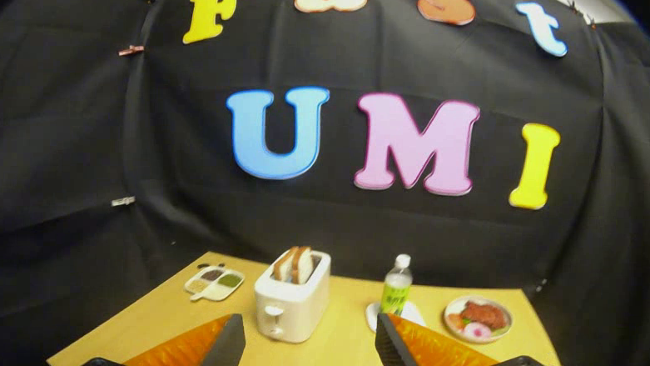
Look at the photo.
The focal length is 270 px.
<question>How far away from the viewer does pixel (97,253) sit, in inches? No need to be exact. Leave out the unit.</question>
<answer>30</answer>
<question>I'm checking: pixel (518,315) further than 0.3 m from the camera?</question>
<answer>yes</answer>
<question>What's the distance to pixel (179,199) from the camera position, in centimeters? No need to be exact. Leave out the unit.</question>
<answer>100</answer>
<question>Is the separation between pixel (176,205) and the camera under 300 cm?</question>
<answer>yes</answer>
